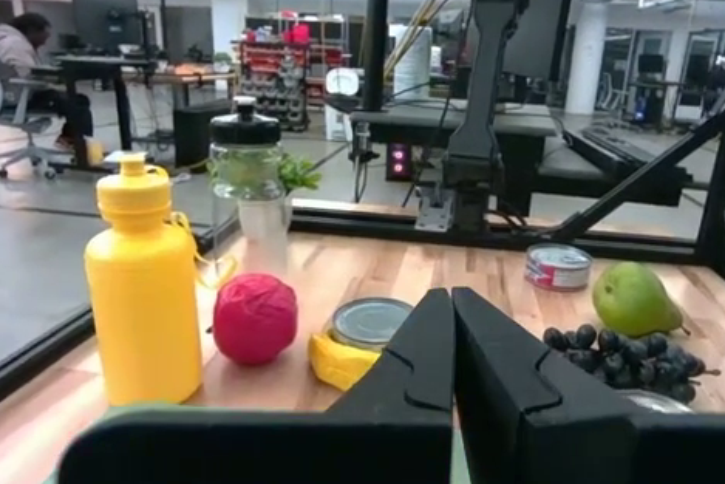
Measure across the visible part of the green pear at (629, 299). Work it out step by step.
Real span ≈ 7.9 cm
Endpoints: (592, 299), (671, 299)
Apparent span = 671 - 592 = 79 px
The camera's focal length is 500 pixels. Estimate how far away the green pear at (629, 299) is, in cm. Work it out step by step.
Depth = focal length * real span / apparent span = 500 * 7.9 / 79 = 50.0 cm
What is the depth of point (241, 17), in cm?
478.4
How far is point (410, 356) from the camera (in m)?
0.073
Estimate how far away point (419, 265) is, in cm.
70.1
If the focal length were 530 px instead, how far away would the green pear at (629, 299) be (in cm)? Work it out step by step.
Depth = focal length * real span / apparent span = 530 * 7.9 / 79 = 53.0 cm
